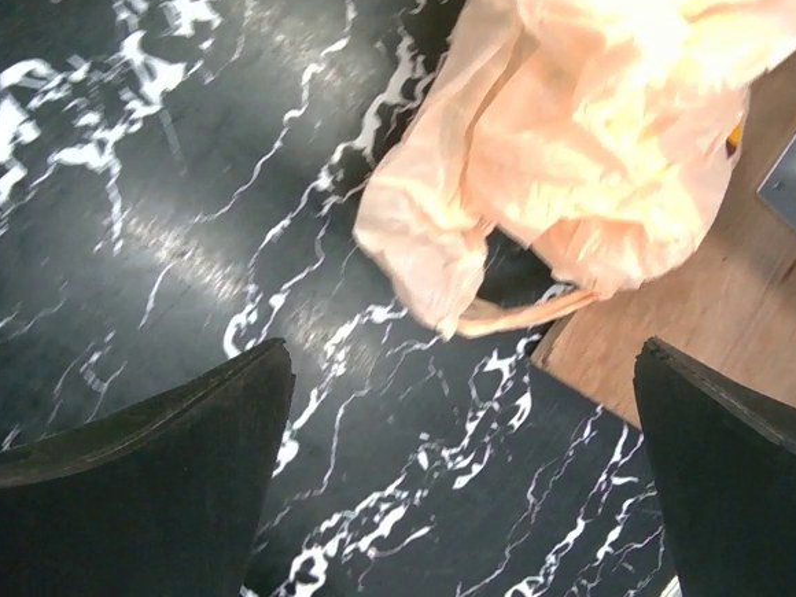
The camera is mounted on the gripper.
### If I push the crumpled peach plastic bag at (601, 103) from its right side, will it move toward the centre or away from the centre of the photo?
Toward the centre

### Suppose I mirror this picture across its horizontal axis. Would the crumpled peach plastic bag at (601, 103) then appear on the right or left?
Right

